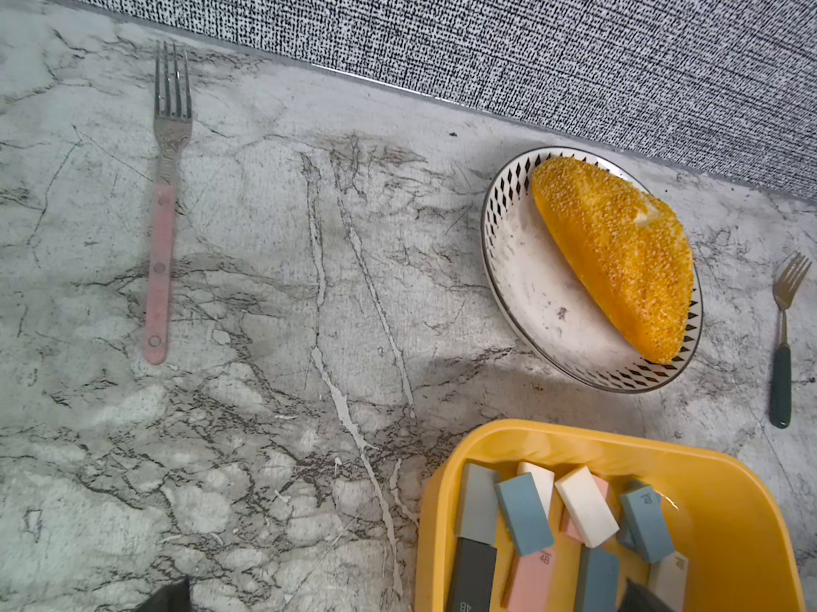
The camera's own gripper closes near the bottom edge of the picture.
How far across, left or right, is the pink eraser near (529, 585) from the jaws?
Roughly 84mm to the right.

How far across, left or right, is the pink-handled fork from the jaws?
Roughly 145mm to the left.

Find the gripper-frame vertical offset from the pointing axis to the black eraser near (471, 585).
In the end effector's frame, the vertical correction needed to align with the black eraser near (471, 585) is 140mm down.

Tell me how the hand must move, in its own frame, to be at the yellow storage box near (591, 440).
It's 117mm to the right, 70mm down and 148mm forward in the gripper's frame.

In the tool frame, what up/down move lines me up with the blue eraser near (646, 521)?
The up/down move of the end effector in its own frame that lines it up with the blue eraser near (646, 521) is 140mm down.

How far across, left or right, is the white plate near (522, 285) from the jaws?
Roughly 102mm to the right.

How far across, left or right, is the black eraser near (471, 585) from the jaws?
Roughly 46mm to the right.

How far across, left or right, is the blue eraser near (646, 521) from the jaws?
Roughly 173mm to the right.

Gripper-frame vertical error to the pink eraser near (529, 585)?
In gripper coordinates, the vertical correction needed to align with the pink eraser near (529, 585) is 152mm down.

